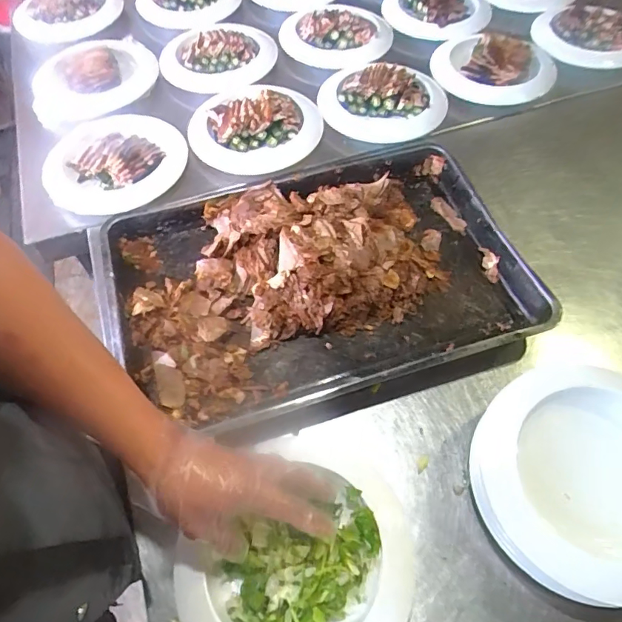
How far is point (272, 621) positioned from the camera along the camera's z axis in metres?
0.442

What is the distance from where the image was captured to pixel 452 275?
0.749m

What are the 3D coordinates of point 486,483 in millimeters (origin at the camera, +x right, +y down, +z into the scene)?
(210, 206, 570)

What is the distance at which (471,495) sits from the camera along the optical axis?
1.870ft

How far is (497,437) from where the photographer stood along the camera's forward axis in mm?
585

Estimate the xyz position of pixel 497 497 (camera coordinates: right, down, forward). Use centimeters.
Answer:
(21.9, 21.9, 55.6)

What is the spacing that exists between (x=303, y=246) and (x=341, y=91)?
492mm

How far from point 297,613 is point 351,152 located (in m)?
0.804

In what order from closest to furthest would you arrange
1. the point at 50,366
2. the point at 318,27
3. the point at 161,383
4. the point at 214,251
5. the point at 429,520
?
1. the point at 50,366
2. the point at 429,520
3. the point at 161,383
4. the point at 214,251
5. the point at 318,27

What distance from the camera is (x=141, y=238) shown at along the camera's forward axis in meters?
0.772

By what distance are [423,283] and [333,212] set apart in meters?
0.182

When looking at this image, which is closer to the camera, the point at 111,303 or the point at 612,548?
the point at 612,548

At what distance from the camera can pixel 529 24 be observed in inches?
49.27

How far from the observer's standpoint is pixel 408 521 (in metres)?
0.558

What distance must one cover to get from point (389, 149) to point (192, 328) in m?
0.545

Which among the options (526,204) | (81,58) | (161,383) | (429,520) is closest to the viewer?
(429,520)

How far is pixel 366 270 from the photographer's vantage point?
67.9cm

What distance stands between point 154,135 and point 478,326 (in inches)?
26.16

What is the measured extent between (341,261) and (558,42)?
1.009 meters

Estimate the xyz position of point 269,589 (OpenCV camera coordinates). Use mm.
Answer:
(-40, 269, 459)

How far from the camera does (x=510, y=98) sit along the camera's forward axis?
103.5 centimetres

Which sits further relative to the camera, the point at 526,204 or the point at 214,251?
the point at 526,204

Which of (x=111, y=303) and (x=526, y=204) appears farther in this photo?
(x=526, y=204)
